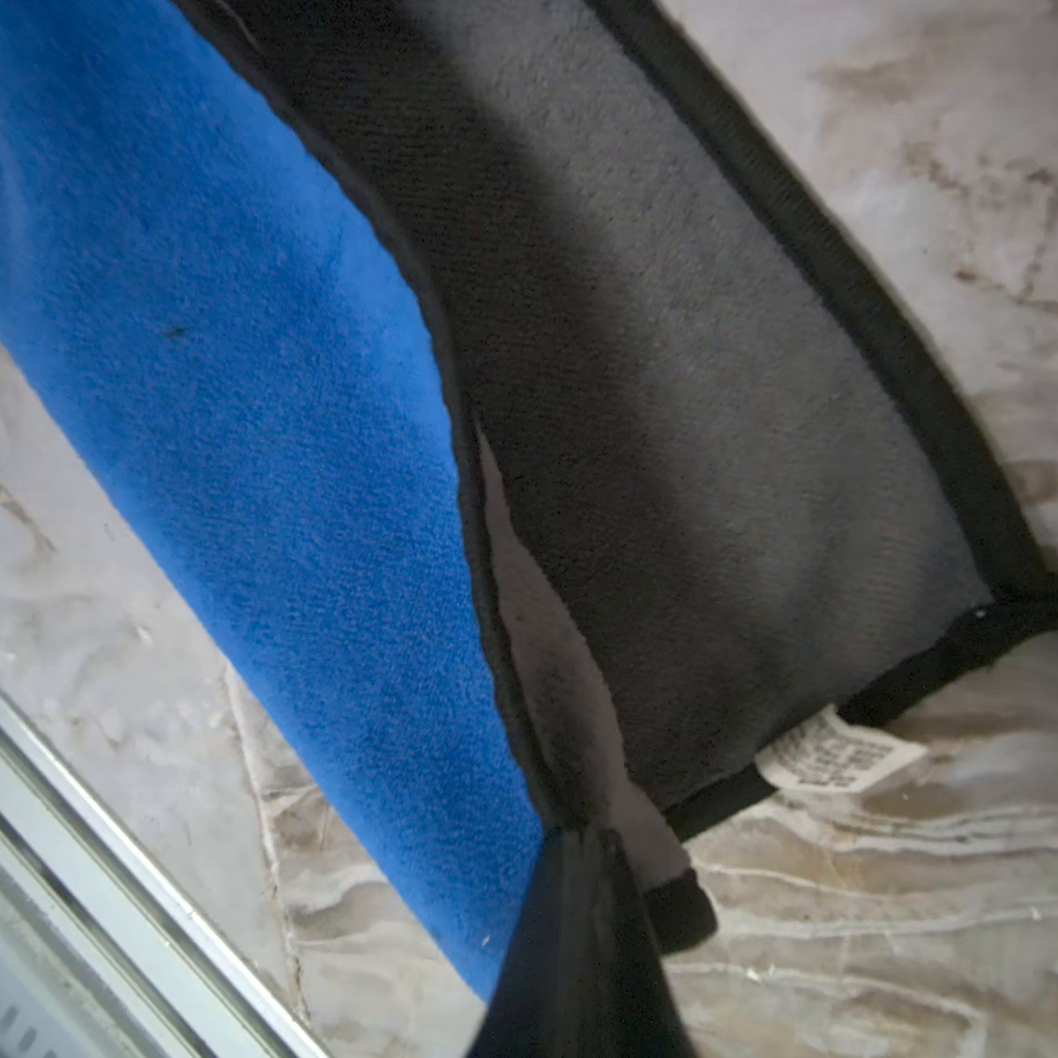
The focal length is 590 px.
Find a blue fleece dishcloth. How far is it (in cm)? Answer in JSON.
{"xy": [181, 277], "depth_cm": 13.0}
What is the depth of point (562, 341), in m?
0.135
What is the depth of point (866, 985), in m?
0.142
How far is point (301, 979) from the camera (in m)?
0.190
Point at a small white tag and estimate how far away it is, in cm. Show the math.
Position in the image: (828, 755)
Endpoints: (816, 714), (859, 791)
Apparent size = sqrt((859 - 816)**2 + (791 - 714)**2) = 88 px
Physical size ~ 2.0 cm
Depth = focal length * physical size / apparent size = 590 * 2.0 / 88 = 13.4 cm
